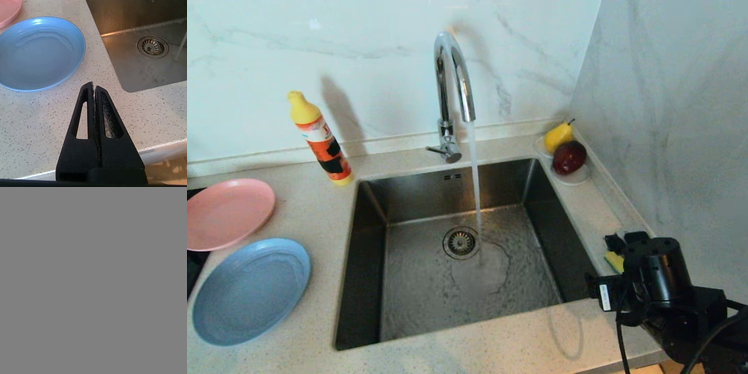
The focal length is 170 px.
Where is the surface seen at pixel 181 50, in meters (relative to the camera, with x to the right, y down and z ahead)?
(0.337, -0.166, 0.690)

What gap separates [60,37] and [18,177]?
0.29 meters

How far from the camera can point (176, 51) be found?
688mm

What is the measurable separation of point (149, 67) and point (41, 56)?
1.419 ft

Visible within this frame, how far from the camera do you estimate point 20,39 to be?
0.38 m

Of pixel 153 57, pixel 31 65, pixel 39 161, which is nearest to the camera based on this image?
pixel 39 161

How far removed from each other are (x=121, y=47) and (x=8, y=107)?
1.741ft

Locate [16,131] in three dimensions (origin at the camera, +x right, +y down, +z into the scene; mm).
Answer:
(-132, 65, 275)

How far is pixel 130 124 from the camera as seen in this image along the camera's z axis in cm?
28.6

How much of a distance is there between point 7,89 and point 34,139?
121mm

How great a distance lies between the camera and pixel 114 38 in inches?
28.64

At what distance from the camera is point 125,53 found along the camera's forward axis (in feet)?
2.26

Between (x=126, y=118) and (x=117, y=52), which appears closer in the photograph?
(x=126, y=118)

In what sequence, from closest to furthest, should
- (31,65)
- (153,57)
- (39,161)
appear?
(39,161) < (31,65) < (153,57)

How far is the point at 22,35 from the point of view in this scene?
1.250 feet

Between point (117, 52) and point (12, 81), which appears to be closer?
point (12, 81)

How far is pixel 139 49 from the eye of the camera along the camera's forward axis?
0.70 meters

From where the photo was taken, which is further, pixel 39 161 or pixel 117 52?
pixel 117 52

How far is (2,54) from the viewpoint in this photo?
0.35 metres

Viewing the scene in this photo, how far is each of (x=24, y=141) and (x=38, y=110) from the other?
5.8 centimetres

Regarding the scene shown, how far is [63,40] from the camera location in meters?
0.38

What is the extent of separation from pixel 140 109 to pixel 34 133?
18.5cm

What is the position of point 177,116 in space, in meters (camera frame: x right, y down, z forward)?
(0.139, 0.038, 0.297)
